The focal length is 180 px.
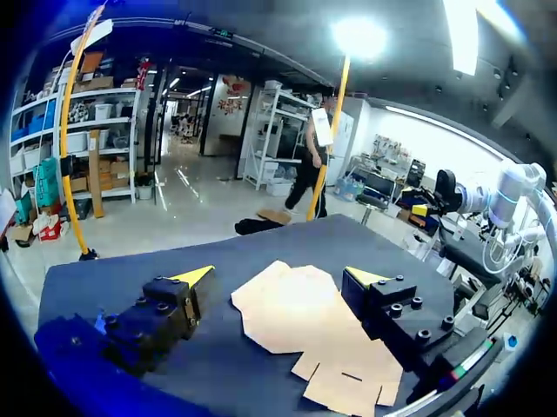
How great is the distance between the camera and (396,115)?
12.520ft

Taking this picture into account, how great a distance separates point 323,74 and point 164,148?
14.844ft

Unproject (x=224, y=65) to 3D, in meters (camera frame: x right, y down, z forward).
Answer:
(-1.021, -2.576, 2.587)

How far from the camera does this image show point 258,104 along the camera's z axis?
9.920ft

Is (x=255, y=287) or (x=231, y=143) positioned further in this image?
(x=231, y=143)

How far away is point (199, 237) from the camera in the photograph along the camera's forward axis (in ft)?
5.40

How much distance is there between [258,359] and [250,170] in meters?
3.27

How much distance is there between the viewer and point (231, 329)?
25.5cm

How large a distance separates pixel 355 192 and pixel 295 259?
347.9cm

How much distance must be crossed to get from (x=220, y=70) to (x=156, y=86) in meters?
1.36

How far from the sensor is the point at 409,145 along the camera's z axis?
3.67 meters

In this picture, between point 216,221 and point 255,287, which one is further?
point 216,221

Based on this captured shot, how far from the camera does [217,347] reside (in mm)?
214

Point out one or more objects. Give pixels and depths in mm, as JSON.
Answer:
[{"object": "box", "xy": [305, 321], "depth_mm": 301}]

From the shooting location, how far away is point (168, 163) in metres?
3.61

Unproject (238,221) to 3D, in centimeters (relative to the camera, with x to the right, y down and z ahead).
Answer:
(-47.7, 20.9, 209.6)

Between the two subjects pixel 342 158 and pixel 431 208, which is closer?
pixel 431 208

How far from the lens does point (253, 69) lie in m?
2.77
